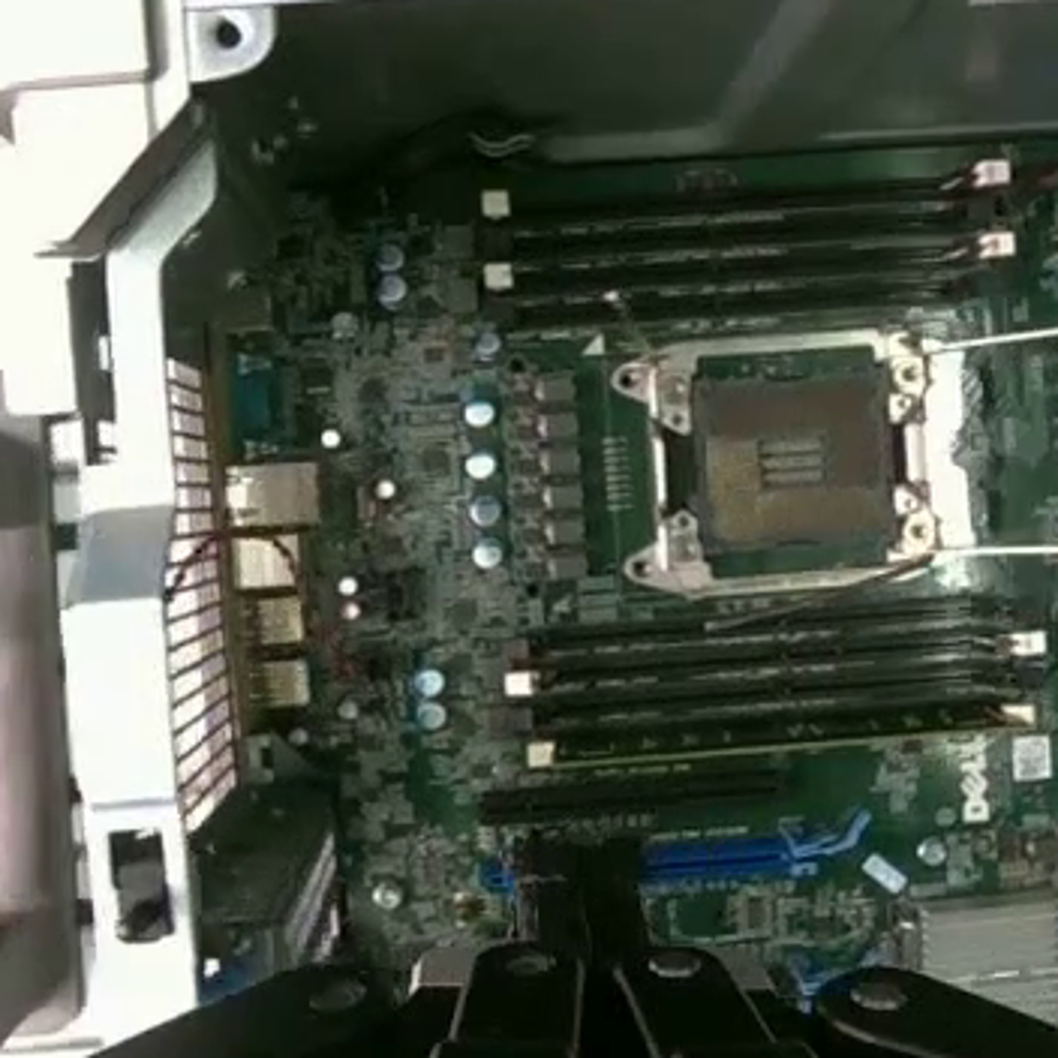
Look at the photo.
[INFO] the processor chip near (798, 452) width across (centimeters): 5.6
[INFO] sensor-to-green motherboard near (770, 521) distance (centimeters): 35.1
